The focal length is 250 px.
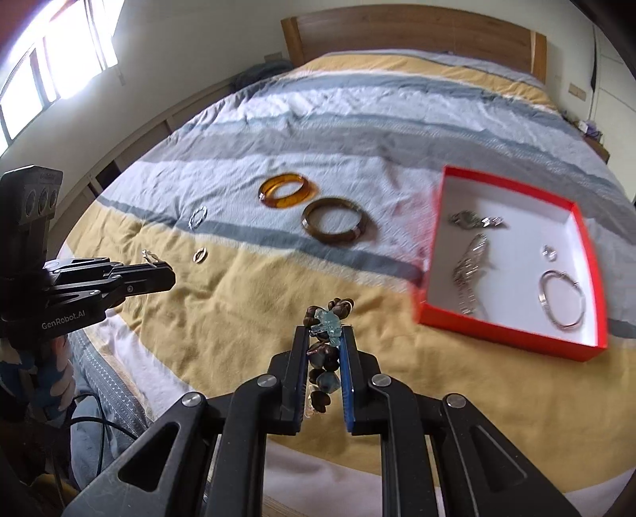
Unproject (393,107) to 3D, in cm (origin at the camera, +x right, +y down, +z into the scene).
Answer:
(18.7, -43.9, 53.2)

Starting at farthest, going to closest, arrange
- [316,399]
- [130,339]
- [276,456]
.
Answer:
[130,339], [276,456], [316,399]

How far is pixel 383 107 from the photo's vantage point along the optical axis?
21.12 inches

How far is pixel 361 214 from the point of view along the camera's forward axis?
0.281m

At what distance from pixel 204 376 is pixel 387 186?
31.0cm

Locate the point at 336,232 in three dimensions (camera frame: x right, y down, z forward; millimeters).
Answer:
(14, -43, 272)

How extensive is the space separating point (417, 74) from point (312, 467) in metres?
1.356

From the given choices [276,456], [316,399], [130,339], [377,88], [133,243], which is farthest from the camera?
[377,88]

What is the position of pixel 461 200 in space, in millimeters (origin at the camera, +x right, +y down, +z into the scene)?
(177, -91, 270)

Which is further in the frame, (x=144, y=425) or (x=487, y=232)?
(x=487, y=232)

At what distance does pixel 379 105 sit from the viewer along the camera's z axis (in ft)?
1.799

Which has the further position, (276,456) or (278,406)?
(276,456)

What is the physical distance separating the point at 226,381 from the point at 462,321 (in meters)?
0.203

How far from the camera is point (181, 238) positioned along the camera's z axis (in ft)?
1.073

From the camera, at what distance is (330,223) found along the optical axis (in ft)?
0.926

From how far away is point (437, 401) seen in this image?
69mm

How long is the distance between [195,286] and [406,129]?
478mm

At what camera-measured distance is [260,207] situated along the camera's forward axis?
0.323m

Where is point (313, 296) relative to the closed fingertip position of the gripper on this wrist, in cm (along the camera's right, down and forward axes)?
(-1.1, -1.3, 10.0)

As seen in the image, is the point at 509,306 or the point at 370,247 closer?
the point at 509,306

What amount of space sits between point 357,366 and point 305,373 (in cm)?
2.0

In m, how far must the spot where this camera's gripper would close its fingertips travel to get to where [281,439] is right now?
0.105

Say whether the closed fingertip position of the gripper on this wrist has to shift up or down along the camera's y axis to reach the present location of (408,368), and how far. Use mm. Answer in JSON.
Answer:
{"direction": "down", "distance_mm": 41}

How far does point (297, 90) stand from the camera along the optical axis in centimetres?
84.1

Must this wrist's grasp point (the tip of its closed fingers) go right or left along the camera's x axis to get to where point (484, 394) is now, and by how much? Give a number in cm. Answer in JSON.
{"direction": "right", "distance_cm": 12.7}

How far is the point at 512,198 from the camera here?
0.790 ft

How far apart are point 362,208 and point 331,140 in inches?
8.74
